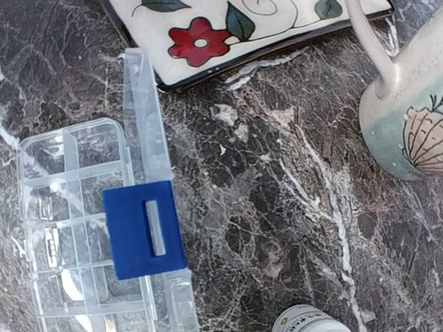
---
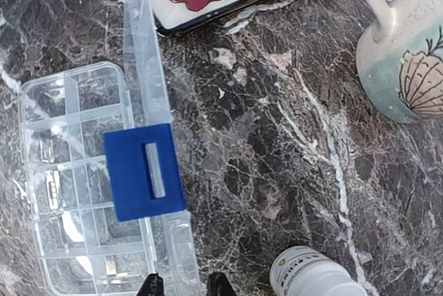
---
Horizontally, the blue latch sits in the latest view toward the left.
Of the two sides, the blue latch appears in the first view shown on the left.
